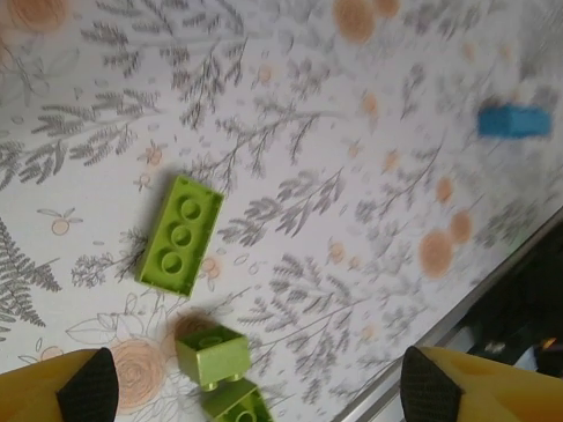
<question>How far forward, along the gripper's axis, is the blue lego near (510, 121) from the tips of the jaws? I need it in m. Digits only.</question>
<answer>0.311</answer>
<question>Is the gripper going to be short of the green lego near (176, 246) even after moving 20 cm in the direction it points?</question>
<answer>no</answer>
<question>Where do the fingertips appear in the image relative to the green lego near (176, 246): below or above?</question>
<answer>below</answer>
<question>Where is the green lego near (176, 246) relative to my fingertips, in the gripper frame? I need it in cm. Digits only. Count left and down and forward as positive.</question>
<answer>[4.4, 6.0, 14.8]</answer>
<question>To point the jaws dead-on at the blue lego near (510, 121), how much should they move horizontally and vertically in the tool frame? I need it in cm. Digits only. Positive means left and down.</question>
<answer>[-22.2, 3.3]</answer>
